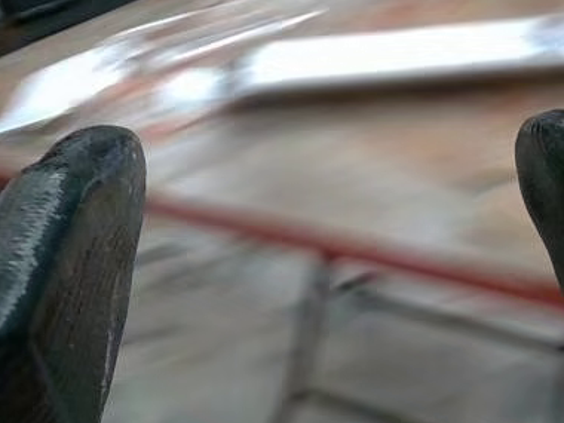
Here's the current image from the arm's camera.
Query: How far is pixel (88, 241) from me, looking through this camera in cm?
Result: 6.8 centimeters.
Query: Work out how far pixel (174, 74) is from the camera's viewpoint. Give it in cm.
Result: 49.4 centimeters.
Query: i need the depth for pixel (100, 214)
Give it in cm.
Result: 7.2 centimeters.
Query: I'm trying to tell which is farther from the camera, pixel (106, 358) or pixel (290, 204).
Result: Pixel (290, 204).
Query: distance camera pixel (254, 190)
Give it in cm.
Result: 33.2 centimeters.
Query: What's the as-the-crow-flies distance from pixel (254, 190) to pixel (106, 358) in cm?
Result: 25.7 centimeters.
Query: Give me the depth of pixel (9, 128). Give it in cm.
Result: 44.1 centimeters.
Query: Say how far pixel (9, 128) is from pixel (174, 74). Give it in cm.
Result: 13.5 centimeters.
